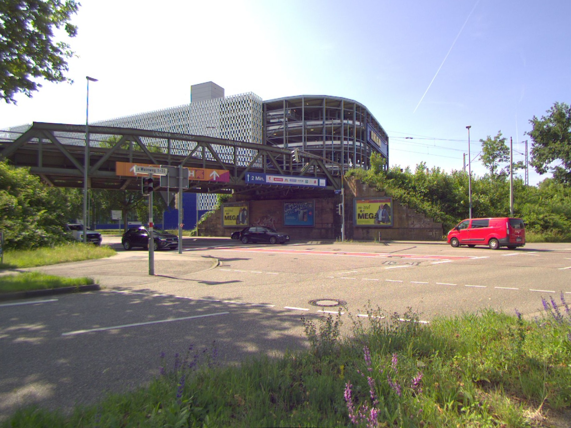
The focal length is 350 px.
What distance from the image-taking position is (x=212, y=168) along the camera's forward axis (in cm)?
3073

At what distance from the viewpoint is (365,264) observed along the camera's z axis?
43.7 feet

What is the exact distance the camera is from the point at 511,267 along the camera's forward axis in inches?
469

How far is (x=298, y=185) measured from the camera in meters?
35.3

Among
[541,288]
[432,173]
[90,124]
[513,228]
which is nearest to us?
[541,288]

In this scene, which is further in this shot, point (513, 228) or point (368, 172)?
point (368, 172)

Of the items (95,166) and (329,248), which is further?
(95,166)

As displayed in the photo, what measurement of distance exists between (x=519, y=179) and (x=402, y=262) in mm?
45174

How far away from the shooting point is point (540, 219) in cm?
3277

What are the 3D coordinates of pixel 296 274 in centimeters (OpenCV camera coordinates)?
(35, 180, 1087)

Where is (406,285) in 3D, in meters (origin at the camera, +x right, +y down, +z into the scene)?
(3.01, 1.71, 8.65)

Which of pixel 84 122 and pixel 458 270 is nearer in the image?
pixel 458 270

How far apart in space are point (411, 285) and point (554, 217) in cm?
3290

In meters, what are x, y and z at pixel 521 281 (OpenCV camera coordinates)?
(6.26, 1.71, 9.13)

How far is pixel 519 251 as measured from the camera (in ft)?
60.1

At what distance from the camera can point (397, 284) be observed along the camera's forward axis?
872 cm

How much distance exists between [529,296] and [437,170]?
34824mm

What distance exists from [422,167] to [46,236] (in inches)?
1346

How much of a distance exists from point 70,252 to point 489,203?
3750 cm

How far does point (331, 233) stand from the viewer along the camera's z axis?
37.0 m

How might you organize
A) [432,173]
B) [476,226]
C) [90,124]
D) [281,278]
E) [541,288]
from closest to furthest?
1. [541,288]
2. [281,278]
3. [476,226]
4. [90,124]
5. [432,173]

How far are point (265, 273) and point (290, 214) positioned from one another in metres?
28.0

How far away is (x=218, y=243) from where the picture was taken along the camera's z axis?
26.7m
